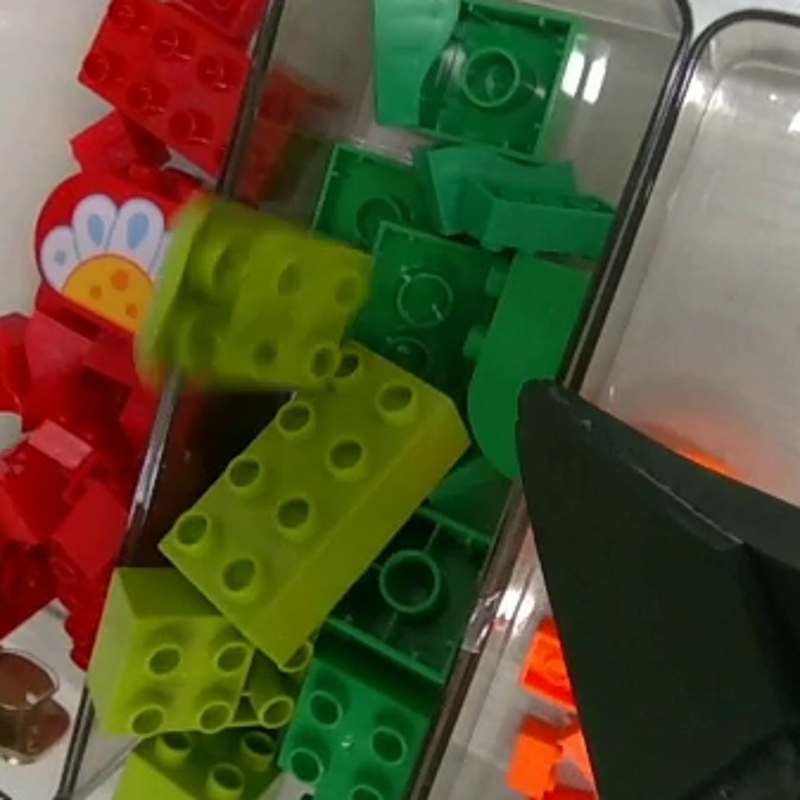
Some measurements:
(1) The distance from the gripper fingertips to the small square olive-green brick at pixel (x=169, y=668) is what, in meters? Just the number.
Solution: 0.088
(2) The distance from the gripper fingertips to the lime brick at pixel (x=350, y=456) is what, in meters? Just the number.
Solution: 0.052
